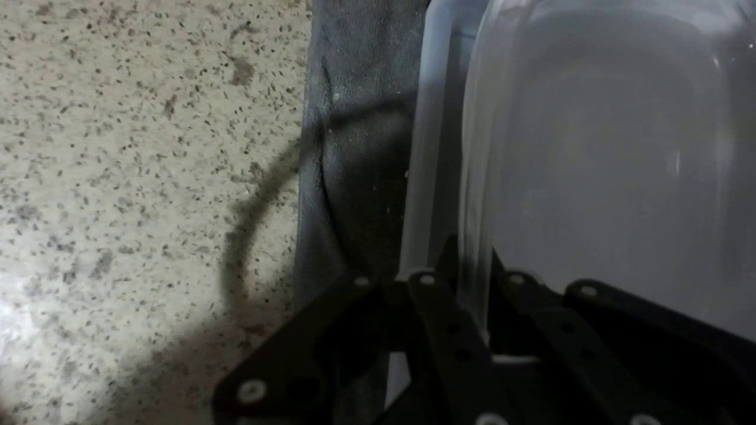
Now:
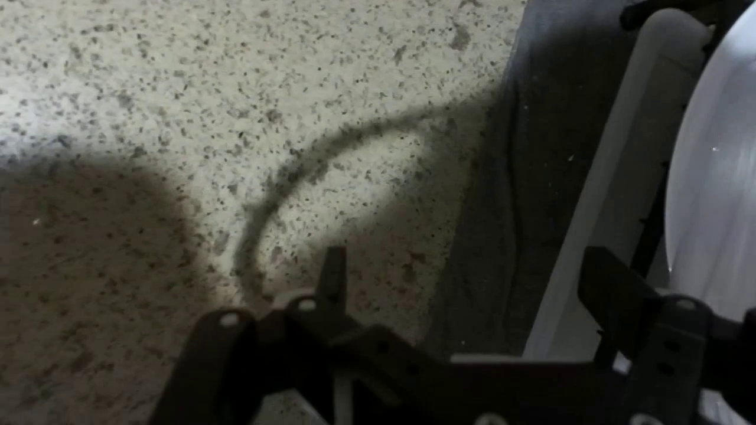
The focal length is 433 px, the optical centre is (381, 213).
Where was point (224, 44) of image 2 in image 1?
out of view
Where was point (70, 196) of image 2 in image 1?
out of view
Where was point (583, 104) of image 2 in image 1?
[406, 107]
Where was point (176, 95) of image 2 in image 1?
out of view
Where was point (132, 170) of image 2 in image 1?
out of view
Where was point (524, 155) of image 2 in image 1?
[345, 181]
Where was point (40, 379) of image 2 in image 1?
out of view
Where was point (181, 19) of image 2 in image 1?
out of view
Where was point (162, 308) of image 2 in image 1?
out of view
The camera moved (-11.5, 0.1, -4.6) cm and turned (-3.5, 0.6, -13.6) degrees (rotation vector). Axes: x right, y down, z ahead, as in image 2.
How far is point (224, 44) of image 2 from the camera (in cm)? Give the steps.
In image 1: out of view, so can't triangulate
Estimated depth ≈ 25.9 cm
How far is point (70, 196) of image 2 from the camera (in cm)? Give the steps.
In image 1: out of view, so can't triangulate
Estimated depth ≈ 25.0 cm
